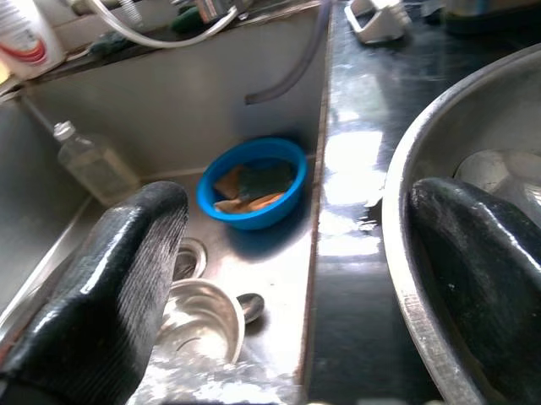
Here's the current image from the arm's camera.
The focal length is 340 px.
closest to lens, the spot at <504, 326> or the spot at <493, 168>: The spot at <504, 326>.
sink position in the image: <254, 110>
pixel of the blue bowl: <253, 181>
